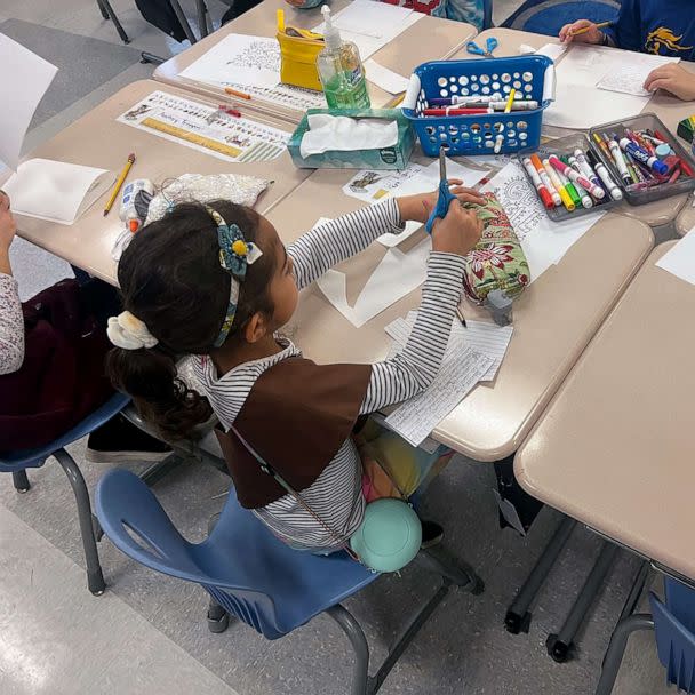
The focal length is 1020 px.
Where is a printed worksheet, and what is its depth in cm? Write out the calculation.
Position in the image: (206, 128)
Edges: (128, 110), (284, 149)
Span in pixels = √((284 − 128)² + (149 − 110)²) = 161 px
True span ≈ 36.2 cm
Distance from the camera = focal length × true span ÷ span in pixels = 1020 × 36.2 ÷ 161 = 229.3 cm
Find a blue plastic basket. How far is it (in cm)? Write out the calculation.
Position in the image: (480, 85)
Edges: (404, 114), (553, 93)
Span in pixels = √((553 − 404)² + (114 − 93)²) = 150 px
True span ≈ 30.7 cm
Distance from the camera = focal length × true span ÷ span in pixels = 1020 × 30.7 ÷ 150 = 208.8 cm
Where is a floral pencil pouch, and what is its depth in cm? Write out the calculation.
Position in the image: (495, 256)
Edges: (481, 303), (494, 194)
Span in pixels = √((494 − 481)² + (303 − 194)²) = 110 px
True span ≈ 19.0 cm
Distance from the camera = focal length × true span ÷ span in pixels = 1020 × 19.0 ÷ 110 = 176.2 cm
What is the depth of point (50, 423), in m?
2.070
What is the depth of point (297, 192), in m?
2.094
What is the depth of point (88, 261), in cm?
206.0
